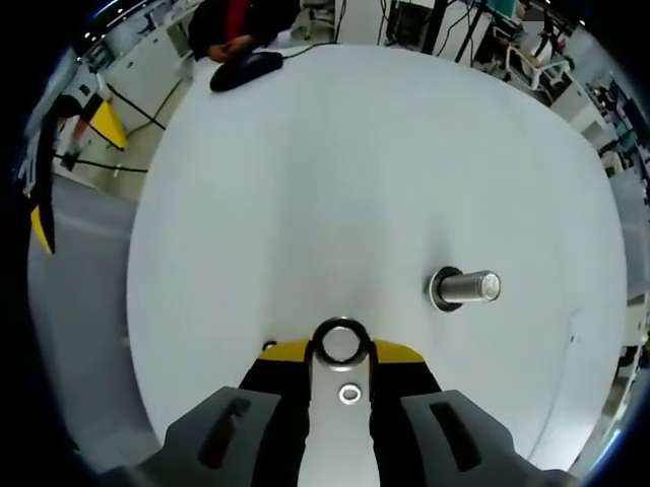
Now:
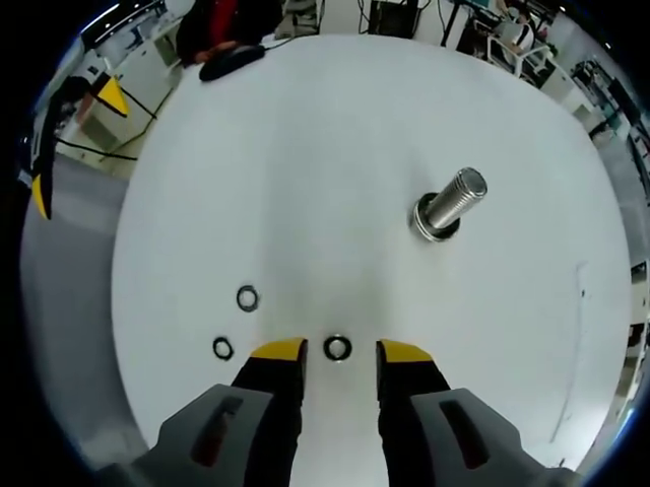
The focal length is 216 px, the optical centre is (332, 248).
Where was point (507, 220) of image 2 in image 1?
[514, 281]
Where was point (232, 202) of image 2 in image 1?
[247, 251]
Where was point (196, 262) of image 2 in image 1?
[212, 308]
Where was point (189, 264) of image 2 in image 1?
[205, 308]
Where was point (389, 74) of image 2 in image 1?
[417, 103]
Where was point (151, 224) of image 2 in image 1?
[162, 258]
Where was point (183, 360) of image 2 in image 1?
[201, 391]
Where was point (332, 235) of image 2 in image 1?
[348, 299]
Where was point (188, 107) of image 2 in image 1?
[197, 120]
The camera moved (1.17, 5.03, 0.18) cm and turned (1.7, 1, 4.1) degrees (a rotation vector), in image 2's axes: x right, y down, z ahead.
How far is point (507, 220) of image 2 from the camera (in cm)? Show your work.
Match in image 1: (514, 281)
Lens distortion: too large to triangulate
Estimated depth ≈ 15.3 cm
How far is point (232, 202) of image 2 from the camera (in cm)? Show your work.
Match in image 1: (247, 251)
Lens distortion: too large to triangulate
Estimated depth ≈ 16.1 cm
